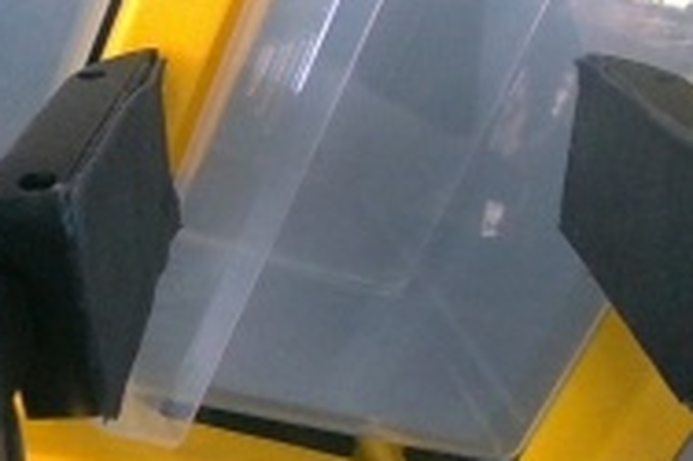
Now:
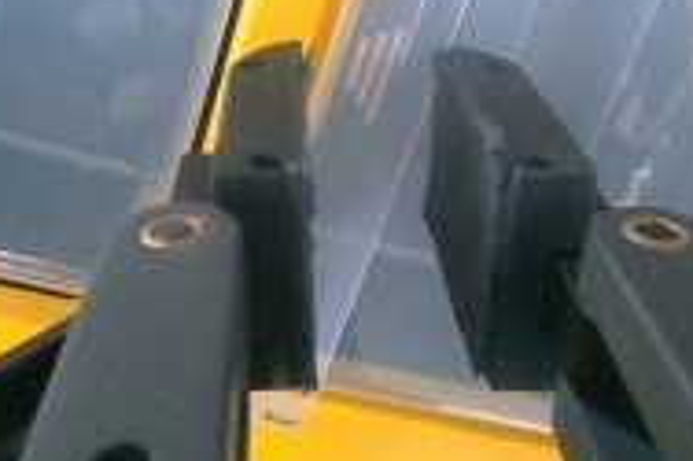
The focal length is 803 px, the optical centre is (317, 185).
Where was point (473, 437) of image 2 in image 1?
out of view
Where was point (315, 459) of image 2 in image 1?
out of view
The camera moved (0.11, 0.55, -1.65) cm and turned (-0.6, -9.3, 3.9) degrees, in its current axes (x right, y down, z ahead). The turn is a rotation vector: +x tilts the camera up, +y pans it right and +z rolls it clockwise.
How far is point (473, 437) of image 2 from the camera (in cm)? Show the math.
In image 1: out of view, so can't triangulate
Depth by eye ~ 13.9 cm
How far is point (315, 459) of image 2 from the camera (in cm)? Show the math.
In image 1: out of view, so can't triangulate
Depth by eye ~ 13.8 cm
